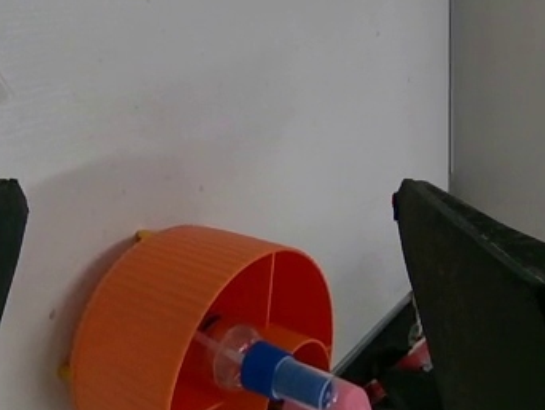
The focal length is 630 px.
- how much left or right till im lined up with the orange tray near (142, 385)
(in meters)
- Left by 0.037 m.
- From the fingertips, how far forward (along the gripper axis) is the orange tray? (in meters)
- 0.007 m.
